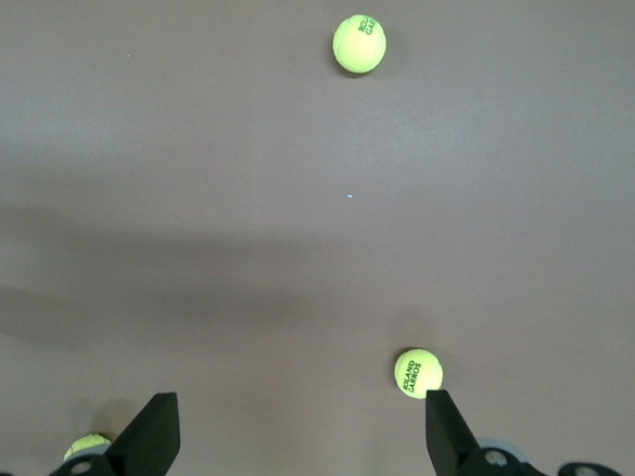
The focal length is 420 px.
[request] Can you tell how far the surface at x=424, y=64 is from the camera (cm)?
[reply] 57.1 cm
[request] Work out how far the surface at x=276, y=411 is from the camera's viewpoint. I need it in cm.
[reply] 65.5 cm
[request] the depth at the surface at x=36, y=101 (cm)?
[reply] 60.6 cm
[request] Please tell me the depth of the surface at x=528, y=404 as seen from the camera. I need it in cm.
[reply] 63.2 cm
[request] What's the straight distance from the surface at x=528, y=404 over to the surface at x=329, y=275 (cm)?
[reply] 36.9 cm
